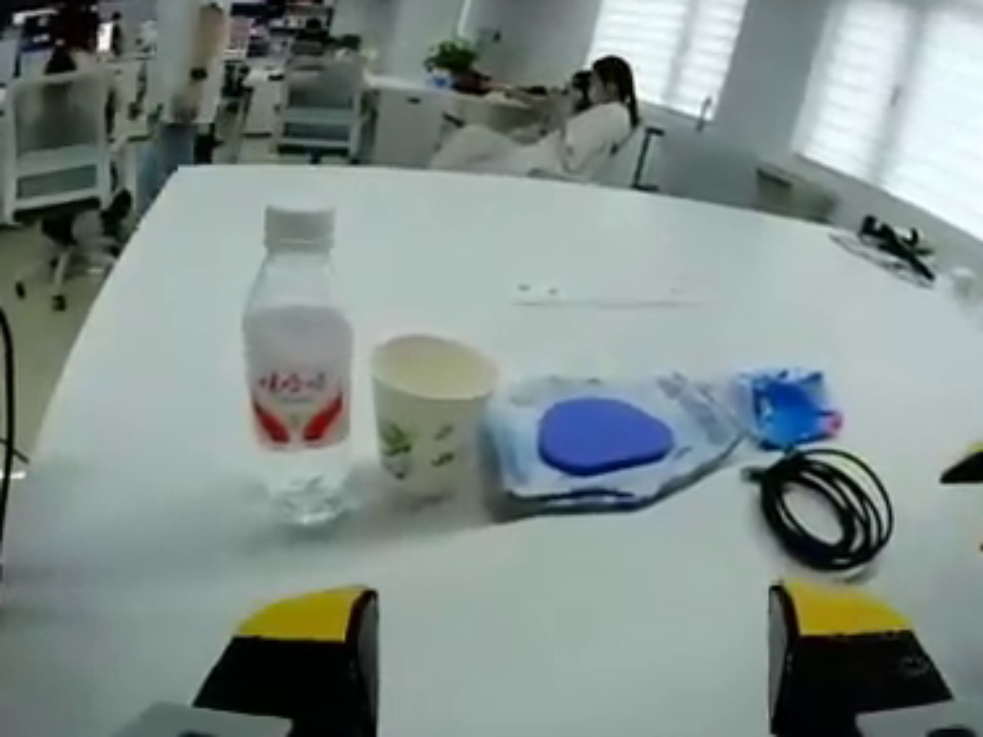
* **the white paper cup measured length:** 3.8 inches.
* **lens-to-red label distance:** 8.8 inches.
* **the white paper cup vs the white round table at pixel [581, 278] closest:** The white paper cup.
